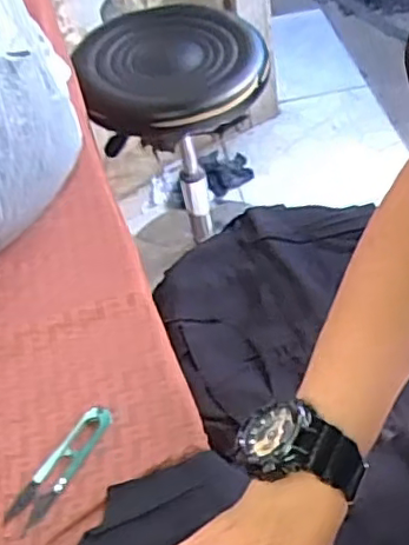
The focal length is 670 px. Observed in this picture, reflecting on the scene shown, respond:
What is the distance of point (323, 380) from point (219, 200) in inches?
48.27

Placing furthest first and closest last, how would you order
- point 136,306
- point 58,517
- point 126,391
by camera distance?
1. point 136,306
2. point 126,391
3. point 58,517

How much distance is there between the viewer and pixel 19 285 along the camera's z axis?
0.605 metres

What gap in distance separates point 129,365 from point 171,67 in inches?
27.16

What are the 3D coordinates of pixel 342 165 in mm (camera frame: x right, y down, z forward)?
(344, -262, 1669)

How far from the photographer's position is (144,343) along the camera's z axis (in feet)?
1.795

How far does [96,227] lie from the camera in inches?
25.17

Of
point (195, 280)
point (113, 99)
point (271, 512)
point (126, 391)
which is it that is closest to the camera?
point (271, 512)

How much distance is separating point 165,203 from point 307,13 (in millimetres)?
849

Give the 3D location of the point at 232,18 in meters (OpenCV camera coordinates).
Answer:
(0.051, -0.412, 1.151)

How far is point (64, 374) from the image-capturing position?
21.05 inches

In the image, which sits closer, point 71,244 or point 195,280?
point 71,244

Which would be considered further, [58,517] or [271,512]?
[58,517]

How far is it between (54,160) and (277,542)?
1.441 ft

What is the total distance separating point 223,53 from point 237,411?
0.661 m

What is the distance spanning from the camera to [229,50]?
110.8 cm

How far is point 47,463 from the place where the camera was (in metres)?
0.480

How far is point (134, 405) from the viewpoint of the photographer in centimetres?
50.9

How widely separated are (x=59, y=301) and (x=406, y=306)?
1.034 feet

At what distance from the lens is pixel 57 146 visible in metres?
0.657

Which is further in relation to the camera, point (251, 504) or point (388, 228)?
point (388, 228)

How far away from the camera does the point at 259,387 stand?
669 millimetres

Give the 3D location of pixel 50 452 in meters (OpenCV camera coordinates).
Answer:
(-0.111, 0.133, 0.493)
